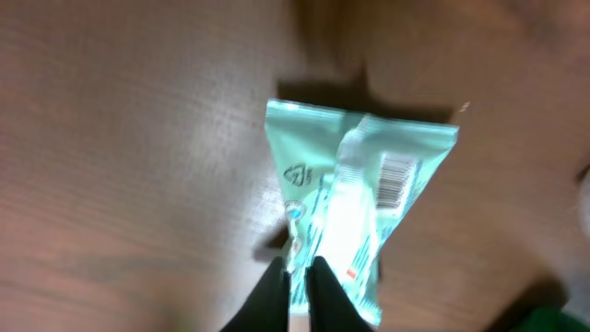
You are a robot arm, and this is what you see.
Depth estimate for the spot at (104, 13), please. 0.125 metres
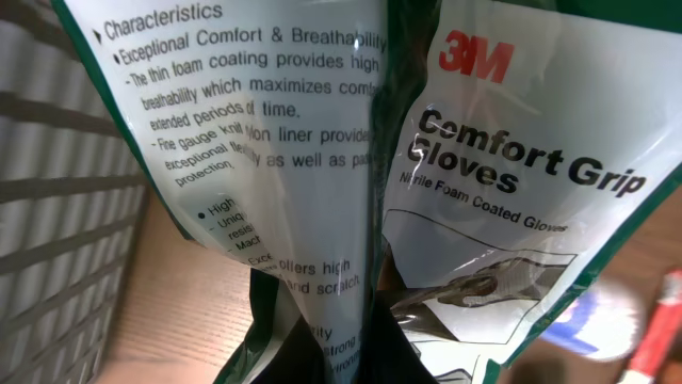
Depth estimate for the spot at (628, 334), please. 0.382 metres
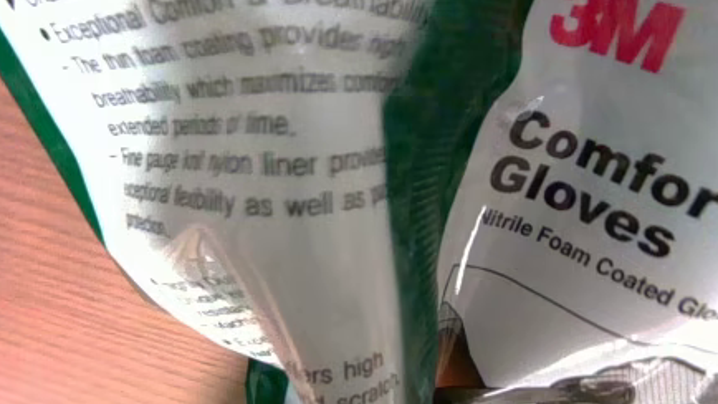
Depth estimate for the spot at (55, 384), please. 0.170 metres
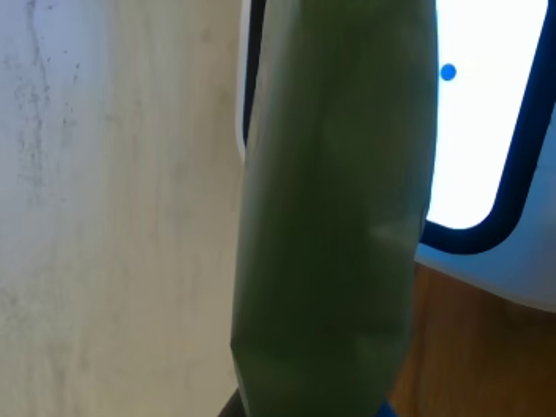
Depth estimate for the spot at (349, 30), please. 0.065 metres
